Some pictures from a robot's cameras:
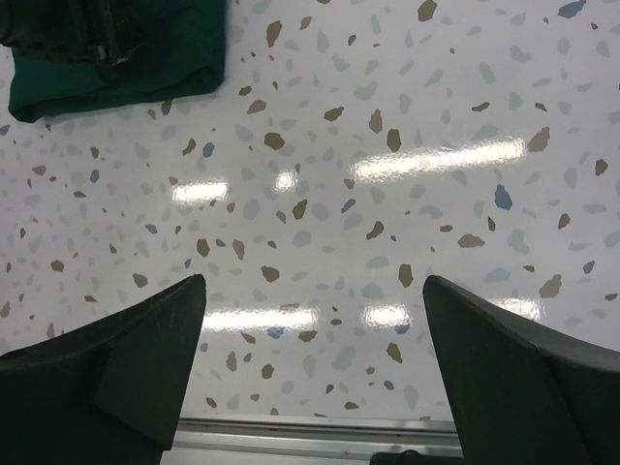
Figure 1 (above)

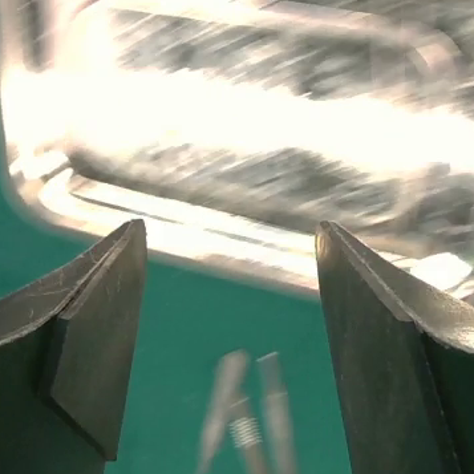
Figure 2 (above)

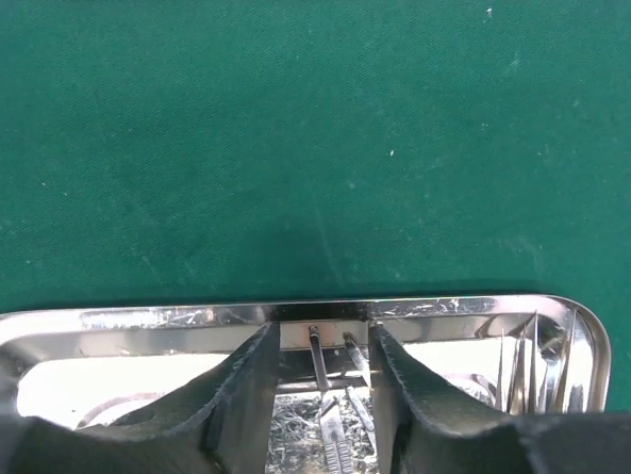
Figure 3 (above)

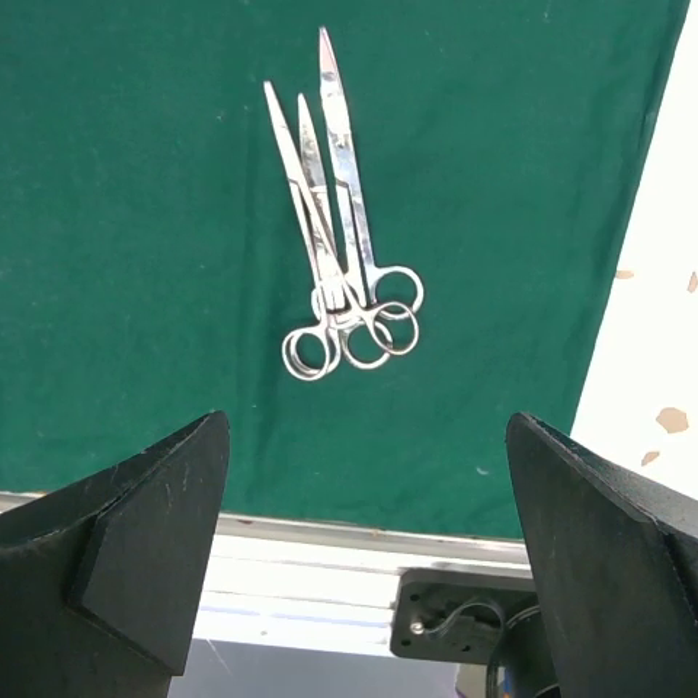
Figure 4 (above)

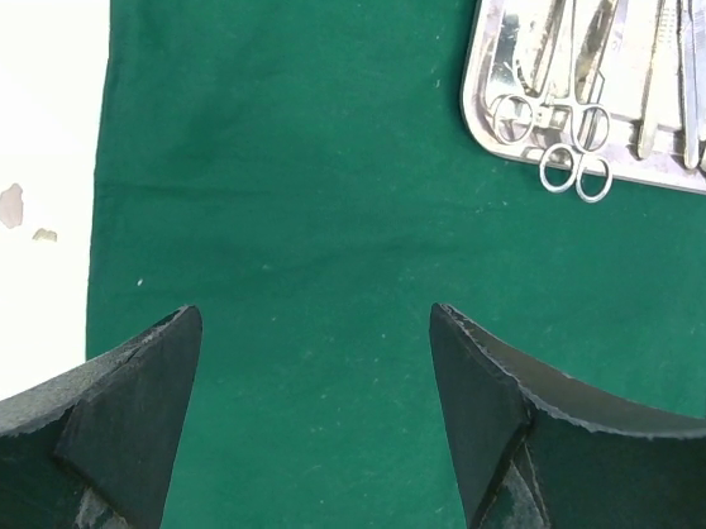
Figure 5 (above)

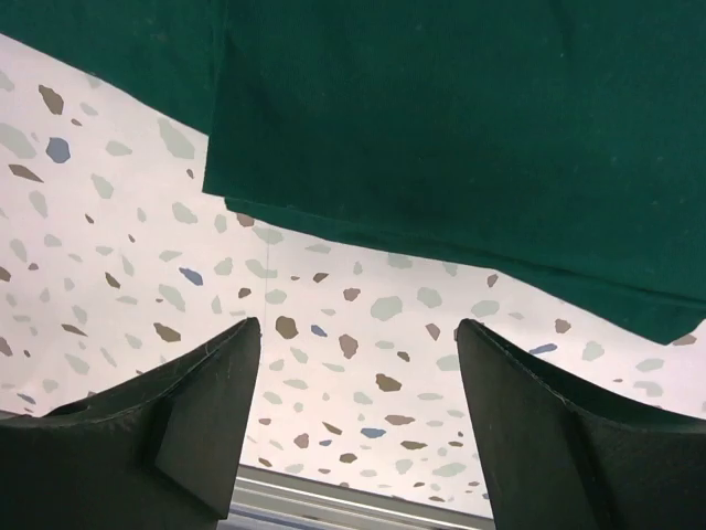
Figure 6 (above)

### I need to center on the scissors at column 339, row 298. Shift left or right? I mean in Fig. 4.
left

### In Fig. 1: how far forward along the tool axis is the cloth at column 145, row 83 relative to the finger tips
268 mm

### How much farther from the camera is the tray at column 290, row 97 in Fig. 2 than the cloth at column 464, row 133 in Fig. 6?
58 mm

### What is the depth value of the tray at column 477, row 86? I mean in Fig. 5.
269 mm

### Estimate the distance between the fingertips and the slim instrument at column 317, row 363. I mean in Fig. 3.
20 mm

